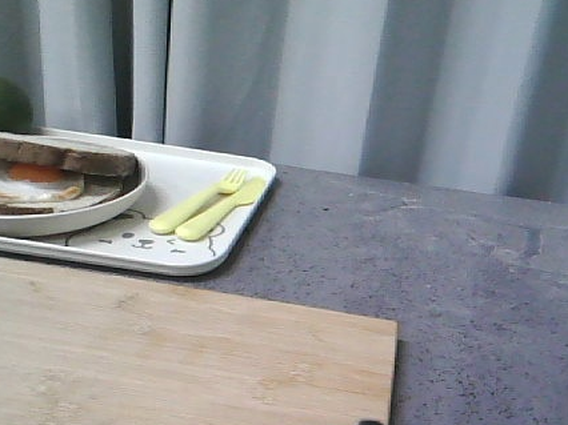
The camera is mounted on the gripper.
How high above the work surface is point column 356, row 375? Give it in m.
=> 0.016
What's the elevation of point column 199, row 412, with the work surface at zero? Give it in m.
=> 0.016
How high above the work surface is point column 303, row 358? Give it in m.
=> 0.016
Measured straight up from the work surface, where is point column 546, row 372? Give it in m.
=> 0.000
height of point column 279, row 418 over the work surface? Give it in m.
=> 0.016
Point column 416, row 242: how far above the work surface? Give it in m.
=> 0.000
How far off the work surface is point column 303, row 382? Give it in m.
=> 0.016
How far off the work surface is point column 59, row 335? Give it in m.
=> 0.015
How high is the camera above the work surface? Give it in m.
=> 0.236
